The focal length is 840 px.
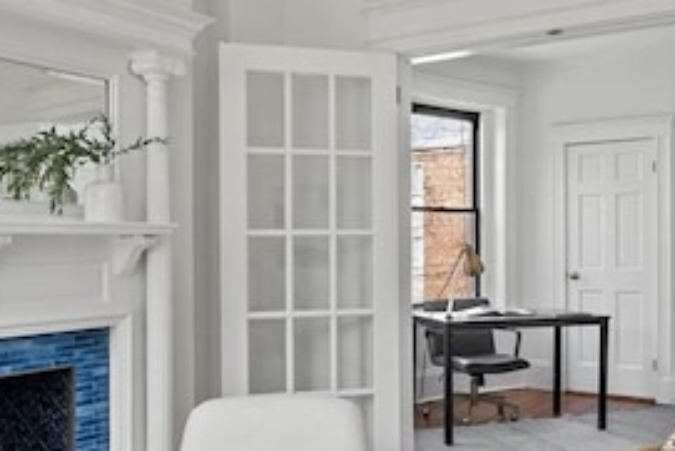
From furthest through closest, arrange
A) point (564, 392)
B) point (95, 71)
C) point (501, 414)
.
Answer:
point (564, 392), point (501, 414), point (95, 71)

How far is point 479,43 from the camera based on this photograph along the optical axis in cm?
345

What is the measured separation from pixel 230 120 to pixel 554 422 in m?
3.26

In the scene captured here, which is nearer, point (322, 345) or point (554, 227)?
point (322, 345)

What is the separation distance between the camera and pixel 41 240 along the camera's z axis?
109 inches

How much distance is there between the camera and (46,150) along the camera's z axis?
281 cm

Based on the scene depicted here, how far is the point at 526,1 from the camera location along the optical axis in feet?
10.7

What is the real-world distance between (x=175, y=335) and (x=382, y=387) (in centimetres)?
87

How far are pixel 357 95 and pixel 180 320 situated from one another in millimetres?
1179

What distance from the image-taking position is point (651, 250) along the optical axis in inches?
246

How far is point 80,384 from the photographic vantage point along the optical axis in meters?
2.95

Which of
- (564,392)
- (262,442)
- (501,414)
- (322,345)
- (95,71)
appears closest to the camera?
(262,442)

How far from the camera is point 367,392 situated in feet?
11.6

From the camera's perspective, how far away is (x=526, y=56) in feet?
21.6

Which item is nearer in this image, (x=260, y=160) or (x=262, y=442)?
(x=262, y=442)

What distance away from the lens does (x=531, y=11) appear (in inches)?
128

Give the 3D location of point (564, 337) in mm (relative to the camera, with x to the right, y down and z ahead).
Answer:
(1825, 902, 6611)

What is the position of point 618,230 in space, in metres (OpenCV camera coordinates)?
(2.21, 0.04, 6.46)

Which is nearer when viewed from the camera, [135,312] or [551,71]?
[135,312]

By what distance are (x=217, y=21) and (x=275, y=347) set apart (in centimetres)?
139

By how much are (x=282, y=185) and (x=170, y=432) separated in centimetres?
107

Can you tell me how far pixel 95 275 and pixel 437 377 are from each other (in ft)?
12.5

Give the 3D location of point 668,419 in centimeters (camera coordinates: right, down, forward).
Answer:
(228, 134, 558)
